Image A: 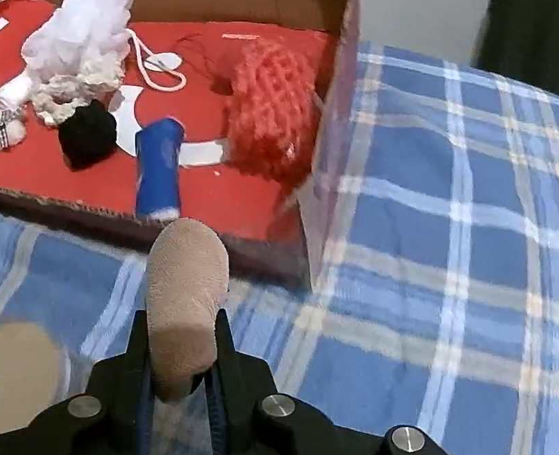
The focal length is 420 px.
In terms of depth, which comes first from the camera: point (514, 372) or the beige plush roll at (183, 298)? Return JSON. {"value": "beige plush roll at (183, 298)"}
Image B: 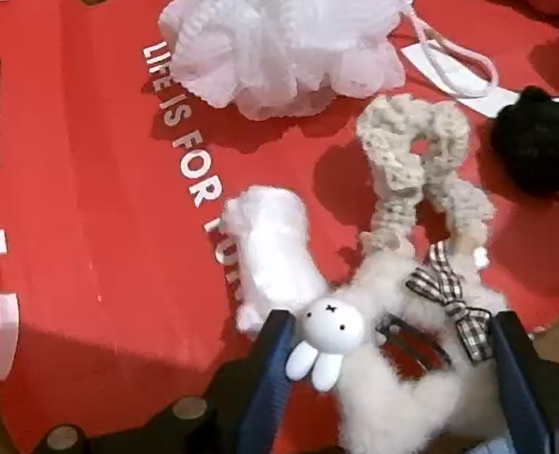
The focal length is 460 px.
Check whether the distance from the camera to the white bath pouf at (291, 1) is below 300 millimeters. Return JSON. {"value": true}
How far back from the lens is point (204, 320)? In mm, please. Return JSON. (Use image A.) {"value_mm": 97}
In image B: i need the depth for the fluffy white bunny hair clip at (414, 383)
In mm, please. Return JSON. {"value_mm": 104}
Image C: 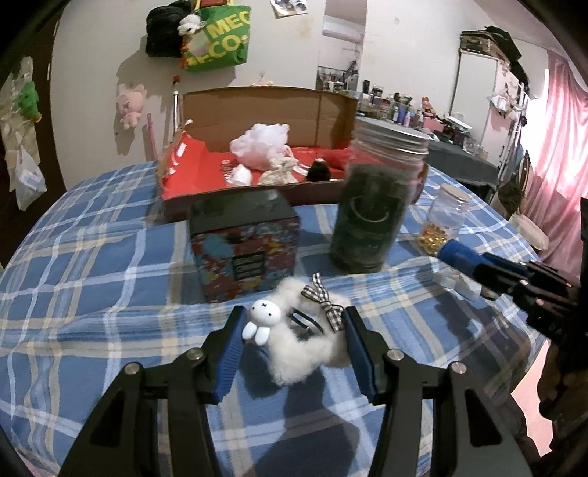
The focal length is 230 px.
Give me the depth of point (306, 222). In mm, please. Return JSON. {"value_mm": 237}
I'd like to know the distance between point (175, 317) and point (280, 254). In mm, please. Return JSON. {"value_mm": 85}
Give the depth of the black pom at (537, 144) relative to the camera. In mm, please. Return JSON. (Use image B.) {"value_mm": 142}
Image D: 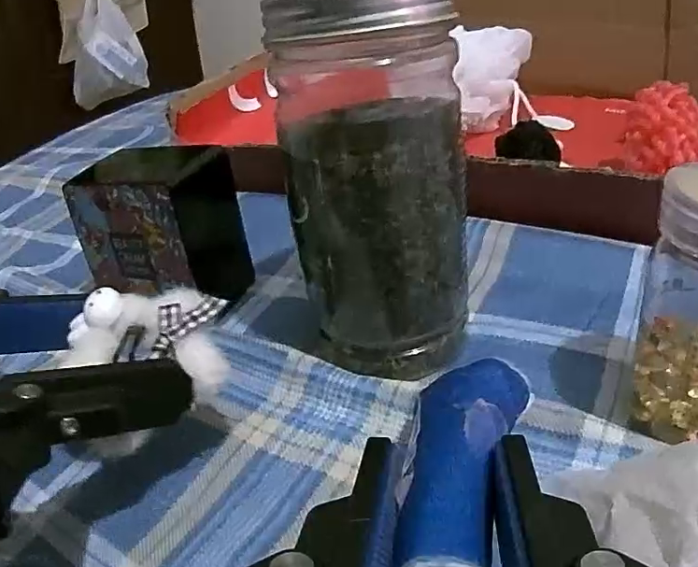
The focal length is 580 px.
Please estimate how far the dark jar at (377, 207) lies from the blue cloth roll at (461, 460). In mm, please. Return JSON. {"value_mm": 80}
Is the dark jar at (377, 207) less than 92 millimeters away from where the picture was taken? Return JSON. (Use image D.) {"value": false}
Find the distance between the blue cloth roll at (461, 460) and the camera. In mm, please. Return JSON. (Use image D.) {"value_mm": 108}
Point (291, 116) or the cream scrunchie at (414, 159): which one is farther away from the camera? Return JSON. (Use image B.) {"value": "point (291, 116)"}
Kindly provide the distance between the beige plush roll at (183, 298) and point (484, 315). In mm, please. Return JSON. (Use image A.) {"value_mm": 152}
